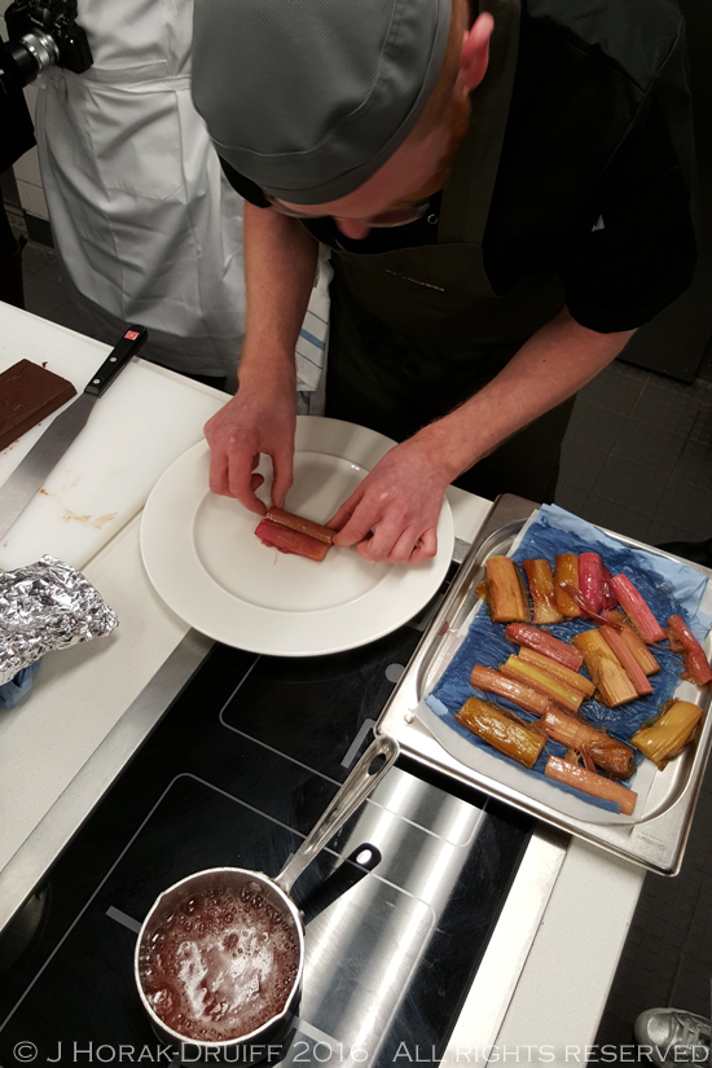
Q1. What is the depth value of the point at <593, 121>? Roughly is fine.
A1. Roughly 873mm from the viewpoint.

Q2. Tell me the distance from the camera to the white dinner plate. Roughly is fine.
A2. 994mm from the camera.

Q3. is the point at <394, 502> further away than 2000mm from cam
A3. no

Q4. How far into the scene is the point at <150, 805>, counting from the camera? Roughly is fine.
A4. 885mm or so.

